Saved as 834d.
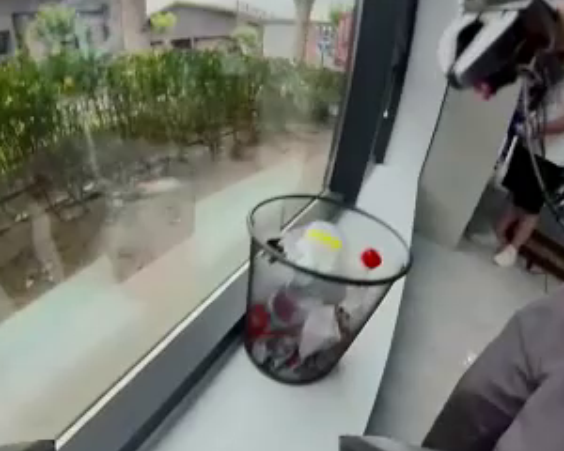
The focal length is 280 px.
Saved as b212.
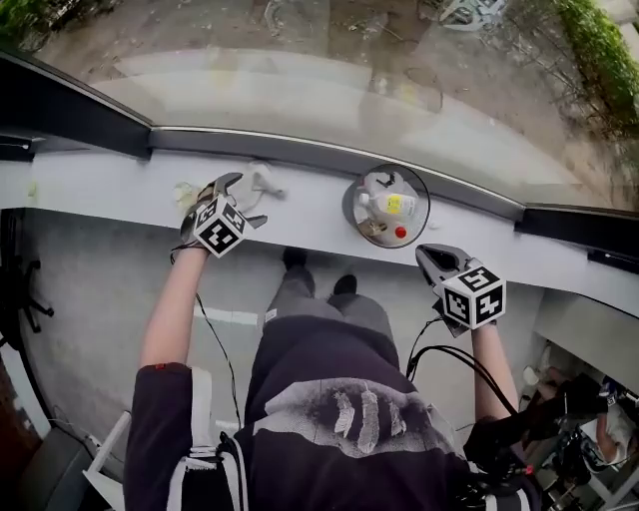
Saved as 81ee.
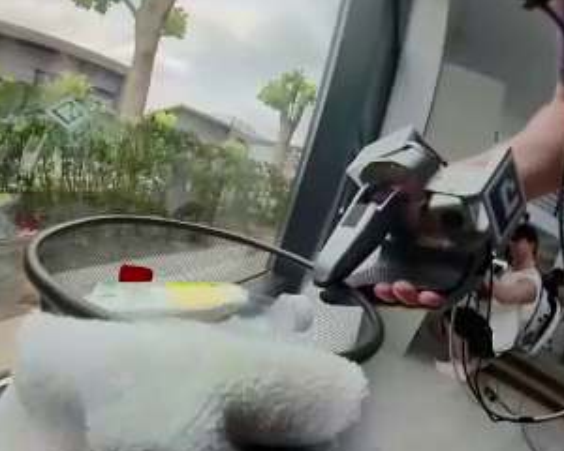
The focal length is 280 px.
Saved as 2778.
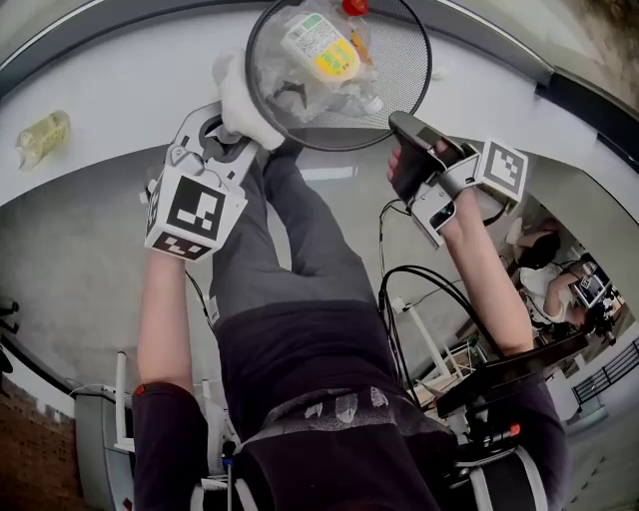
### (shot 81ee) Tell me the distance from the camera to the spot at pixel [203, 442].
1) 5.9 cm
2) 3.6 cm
1

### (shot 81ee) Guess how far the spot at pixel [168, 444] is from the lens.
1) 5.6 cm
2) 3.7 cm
1

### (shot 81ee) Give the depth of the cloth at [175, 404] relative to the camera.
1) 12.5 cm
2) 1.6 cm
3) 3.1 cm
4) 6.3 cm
4

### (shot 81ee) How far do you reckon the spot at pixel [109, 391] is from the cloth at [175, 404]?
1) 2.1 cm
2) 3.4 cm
1

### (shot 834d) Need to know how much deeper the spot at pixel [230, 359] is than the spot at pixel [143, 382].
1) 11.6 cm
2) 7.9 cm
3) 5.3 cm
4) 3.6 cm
1

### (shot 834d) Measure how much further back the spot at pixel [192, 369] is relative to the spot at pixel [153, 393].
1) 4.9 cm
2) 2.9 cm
1

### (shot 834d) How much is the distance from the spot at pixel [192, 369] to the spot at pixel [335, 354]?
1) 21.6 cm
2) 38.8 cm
1

